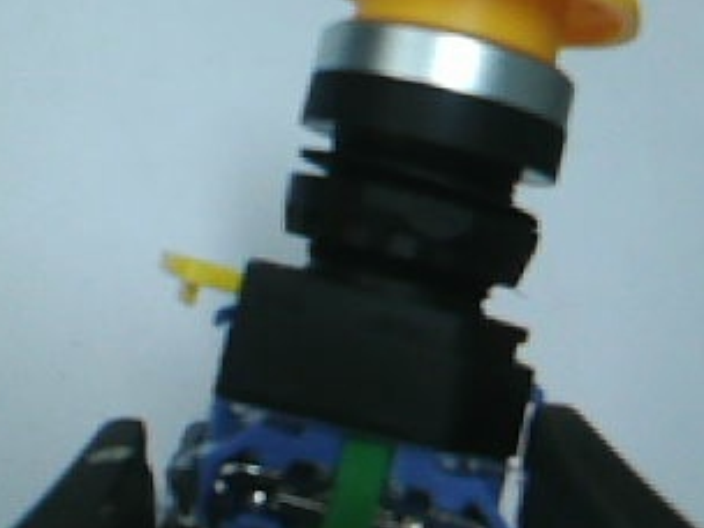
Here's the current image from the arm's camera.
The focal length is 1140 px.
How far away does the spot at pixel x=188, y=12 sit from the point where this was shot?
~25.0 centimetres

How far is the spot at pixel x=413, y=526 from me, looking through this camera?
~11.0 centimetres

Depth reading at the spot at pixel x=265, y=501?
~11.0 centimetres

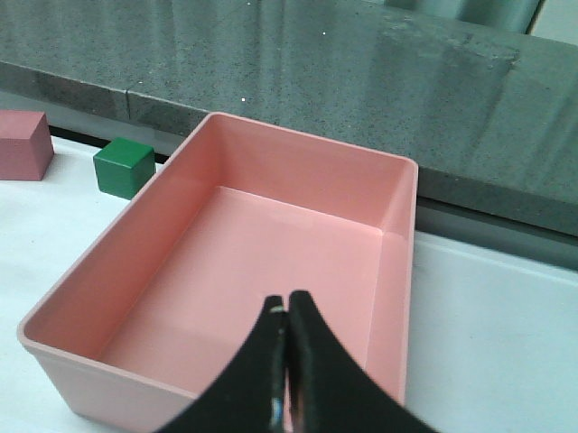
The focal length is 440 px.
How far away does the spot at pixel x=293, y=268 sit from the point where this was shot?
~47.0 centimetres

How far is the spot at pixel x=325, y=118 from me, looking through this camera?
~55.1 centimetres

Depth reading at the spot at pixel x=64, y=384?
~29.9 centimetres

